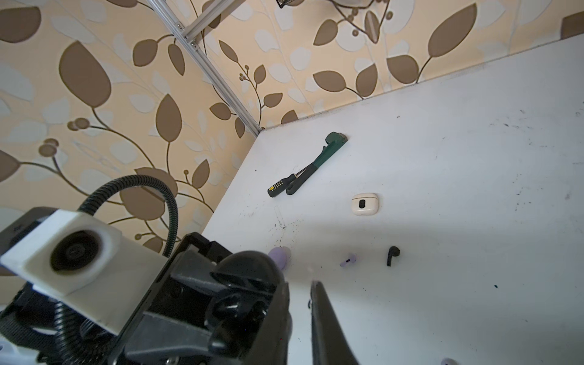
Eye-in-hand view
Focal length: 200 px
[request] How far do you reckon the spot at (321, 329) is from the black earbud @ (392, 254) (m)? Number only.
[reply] 0.320
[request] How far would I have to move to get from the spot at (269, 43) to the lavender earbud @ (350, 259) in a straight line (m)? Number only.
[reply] 0.654
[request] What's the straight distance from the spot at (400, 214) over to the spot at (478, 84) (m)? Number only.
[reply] 0.361
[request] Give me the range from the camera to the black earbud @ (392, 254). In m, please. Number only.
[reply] 0.340
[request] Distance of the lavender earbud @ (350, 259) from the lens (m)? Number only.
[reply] 0.374
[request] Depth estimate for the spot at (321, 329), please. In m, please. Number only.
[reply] 0.066
